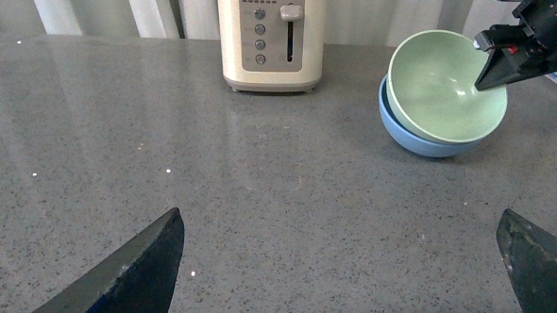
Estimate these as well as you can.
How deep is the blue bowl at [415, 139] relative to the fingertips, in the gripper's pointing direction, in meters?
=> Approx. 0.293m.
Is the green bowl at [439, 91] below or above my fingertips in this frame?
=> In the frame, the green bowl at [439, 91] is above the fingertips.
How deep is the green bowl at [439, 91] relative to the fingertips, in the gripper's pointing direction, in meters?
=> Approx. 0.372m.
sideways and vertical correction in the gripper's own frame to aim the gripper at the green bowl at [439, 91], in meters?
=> To line the gripper up with the green bowl at [439, 91] in its own frame, it should move 0.168m right and 0.115m down.
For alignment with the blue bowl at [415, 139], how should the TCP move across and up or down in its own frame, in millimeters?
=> To center the blue bowl at [415, 139] on the tool axis, the gripper moves 120mm right and 139mm down.
